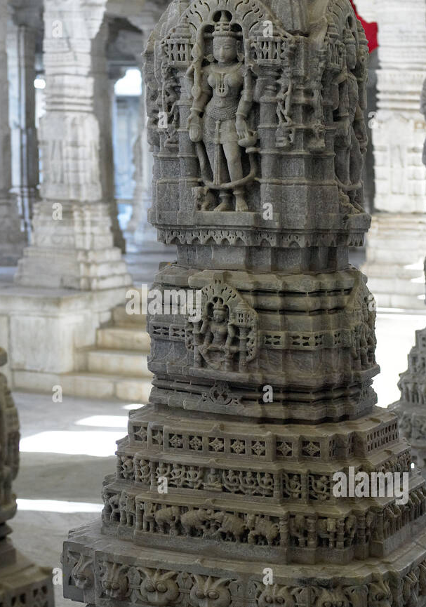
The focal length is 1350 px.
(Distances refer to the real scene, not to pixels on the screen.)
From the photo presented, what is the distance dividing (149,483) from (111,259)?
9.57 m

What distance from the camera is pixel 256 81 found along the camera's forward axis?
4.80m

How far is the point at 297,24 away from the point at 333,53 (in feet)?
0.56

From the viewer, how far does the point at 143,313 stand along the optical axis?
13829 mm

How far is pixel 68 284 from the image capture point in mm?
14088

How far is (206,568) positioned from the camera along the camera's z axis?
182 inches

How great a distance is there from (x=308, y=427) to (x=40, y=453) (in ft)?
20.8

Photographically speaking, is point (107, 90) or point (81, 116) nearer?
point (81, 116)

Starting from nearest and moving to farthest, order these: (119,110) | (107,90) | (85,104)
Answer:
1. (85,104)
2. (107,90)
3. (119,110)

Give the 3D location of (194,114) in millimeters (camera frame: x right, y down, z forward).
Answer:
(-66, -680, 4882)

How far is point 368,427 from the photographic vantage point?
194 inches

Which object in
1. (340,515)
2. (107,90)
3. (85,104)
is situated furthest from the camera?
(107,90)

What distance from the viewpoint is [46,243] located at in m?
14.3

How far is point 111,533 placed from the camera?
4.95 m

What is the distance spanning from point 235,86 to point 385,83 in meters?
8.72

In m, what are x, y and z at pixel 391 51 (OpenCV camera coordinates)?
(1.75, -2.46, 13.32)

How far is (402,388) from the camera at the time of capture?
7.56 metres

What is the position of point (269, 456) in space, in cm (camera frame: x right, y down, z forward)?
(20, 54, 472)

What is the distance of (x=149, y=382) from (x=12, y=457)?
972 centimetres

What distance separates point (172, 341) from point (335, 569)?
105 centimetres

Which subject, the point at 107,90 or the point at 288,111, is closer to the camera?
the point at 288,111

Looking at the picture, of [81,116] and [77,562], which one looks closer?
[77,562]

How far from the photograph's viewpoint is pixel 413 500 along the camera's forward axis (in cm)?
504
